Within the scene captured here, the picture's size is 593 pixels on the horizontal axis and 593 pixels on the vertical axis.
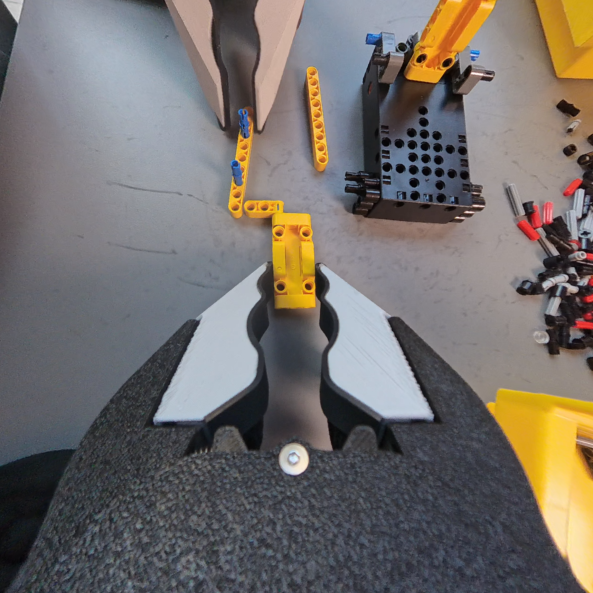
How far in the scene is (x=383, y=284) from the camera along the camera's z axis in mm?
162

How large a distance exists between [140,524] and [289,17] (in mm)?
196

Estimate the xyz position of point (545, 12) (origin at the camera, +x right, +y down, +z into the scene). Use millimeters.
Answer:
(200, -228, 203)

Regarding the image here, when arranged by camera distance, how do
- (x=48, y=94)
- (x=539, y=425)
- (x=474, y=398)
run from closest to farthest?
(x=474, y=398), (x=539, y=425), (x=48, y=94)

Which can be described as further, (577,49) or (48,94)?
(577,49)

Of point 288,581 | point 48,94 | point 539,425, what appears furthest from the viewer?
point 48,94

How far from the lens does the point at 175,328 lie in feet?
0.47

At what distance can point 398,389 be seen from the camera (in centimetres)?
7.0

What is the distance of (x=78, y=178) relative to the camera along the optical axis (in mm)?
149

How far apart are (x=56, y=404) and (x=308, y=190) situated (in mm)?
181

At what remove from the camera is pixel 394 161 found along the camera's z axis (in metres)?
0.15

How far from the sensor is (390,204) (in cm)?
14.9

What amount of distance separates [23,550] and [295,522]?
13.9 centimetres

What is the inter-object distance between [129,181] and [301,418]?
0.17 meters

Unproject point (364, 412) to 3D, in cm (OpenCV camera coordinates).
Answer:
(1.7, 2.9, 6.6)

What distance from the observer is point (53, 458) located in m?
0.12

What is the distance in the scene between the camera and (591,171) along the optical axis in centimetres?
18.6

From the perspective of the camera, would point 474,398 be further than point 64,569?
Yes

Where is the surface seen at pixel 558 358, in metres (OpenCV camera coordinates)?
(0.169, 0.039, 0.168)

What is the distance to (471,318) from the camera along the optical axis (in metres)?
0.17

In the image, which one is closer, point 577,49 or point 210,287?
point 210,287

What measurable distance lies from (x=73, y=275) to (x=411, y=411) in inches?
6.80

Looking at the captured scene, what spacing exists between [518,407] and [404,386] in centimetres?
9.0
